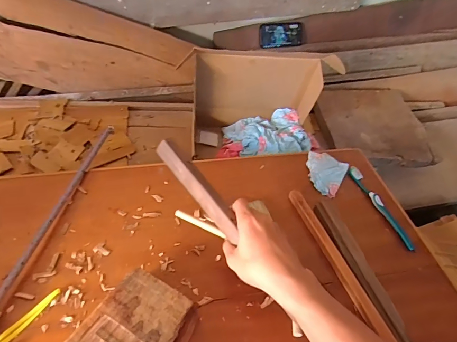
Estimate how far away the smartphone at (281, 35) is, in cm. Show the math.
Edges: (259, 36), (303, 34)
True span parallel to the image plane ~ 15.8 cm
Apparent span = sqrt((303 - 259)**2 + (36 - 34)**2) = 44 px
Focal length ~ 320 px
Distance = focal length * true span / apparent span = 320 * 15.8 / 44 = 114.9 cm
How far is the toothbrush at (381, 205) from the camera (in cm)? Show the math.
Edges: (349, 166), (415, 249)
True span parallel to the image plane ~ 19.4 cm
Apparent span = sqrt((415 - 349)**2 + (249 - 166)**2) = 106 px
Distance = focal length * true span / apparent span = 320 * 19.4 / 106 = 58.6 cm
